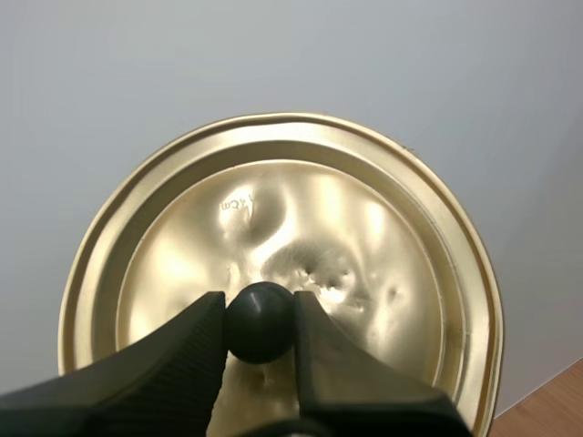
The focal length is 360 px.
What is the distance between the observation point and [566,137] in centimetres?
41.4

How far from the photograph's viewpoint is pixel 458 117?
0.40 m

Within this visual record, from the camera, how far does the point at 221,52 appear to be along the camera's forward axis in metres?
0.38

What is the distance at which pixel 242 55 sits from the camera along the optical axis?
1.249 ft

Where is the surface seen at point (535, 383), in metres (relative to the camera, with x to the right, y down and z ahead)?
(0.366, 0.256, 0.541)

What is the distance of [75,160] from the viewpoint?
384mm

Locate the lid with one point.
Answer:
(301, 209)

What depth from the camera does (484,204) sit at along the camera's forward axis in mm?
422

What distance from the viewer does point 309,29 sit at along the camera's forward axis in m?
0.38

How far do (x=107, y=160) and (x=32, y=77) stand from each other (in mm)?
107

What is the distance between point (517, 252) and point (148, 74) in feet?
1.59

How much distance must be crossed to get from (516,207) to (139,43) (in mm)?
466

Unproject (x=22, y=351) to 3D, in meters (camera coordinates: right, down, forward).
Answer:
(-0.342, 0.167, 0.435)

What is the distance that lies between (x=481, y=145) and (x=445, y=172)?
0.05m

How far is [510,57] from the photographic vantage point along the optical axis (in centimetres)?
39.2
